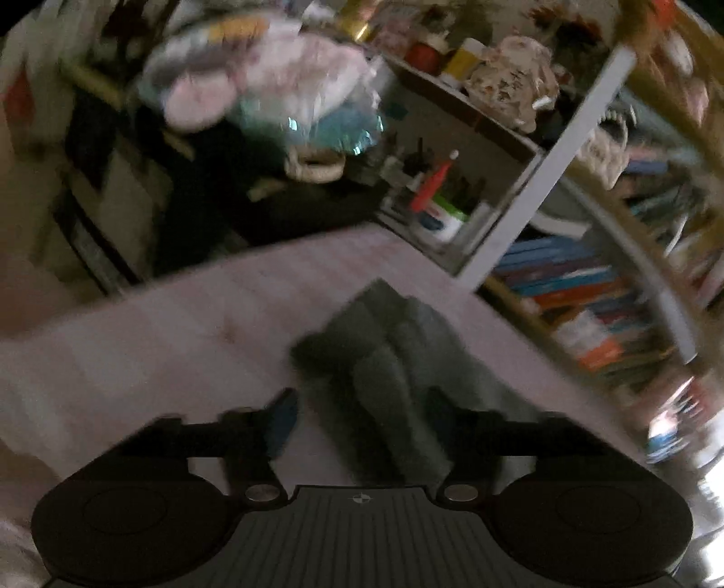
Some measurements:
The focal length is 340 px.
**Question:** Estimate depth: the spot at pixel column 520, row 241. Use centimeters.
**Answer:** 60.8 cm or so.

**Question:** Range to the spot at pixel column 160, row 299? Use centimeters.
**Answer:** Around 14.7 cm.

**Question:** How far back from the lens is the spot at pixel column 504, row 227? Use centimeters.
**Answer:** Roughly 52.7 cm.

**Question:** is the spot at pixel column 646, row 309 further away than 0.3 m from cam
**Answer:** Yes.

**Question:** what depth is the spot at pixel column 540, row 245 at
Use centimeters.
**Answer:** It's 59.9 cm away.

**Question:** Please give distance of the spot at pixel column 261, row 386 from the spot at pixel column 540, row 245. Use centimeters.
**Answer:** Roughly 62.3 cm in a straight line.

